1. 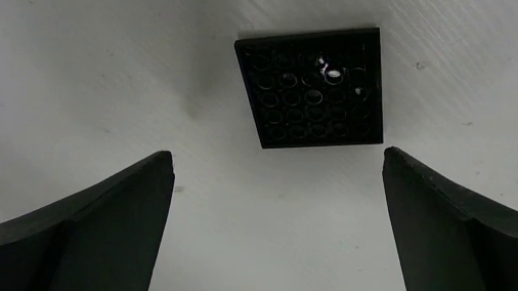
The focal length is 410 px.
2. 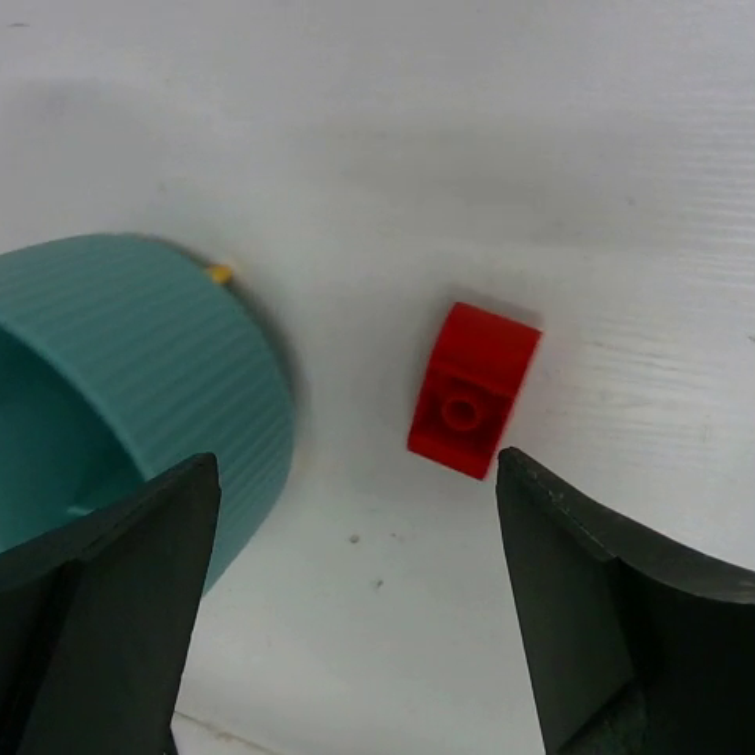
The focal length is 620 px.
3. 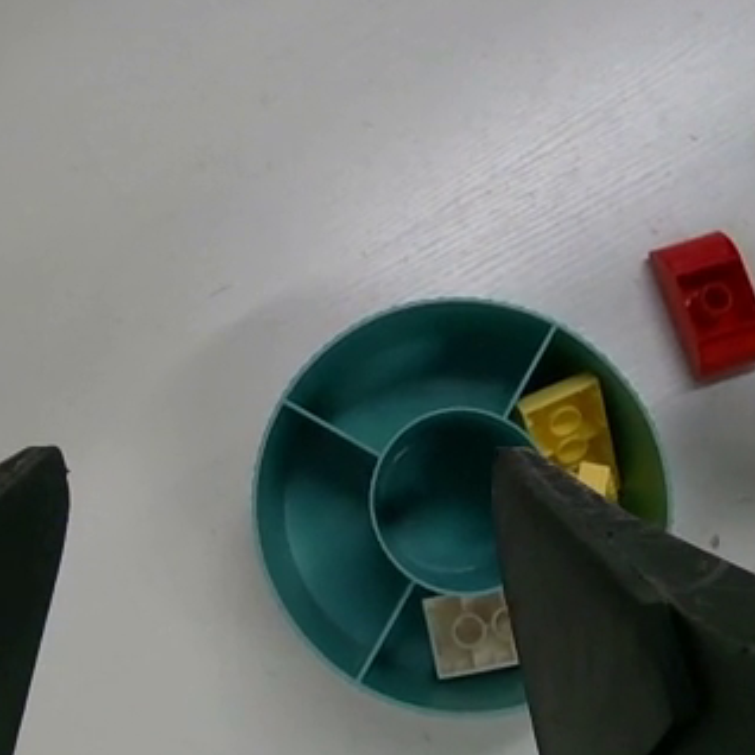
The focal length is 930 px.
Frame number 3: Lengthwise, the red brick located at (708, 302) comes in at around 6.3 centimeters.
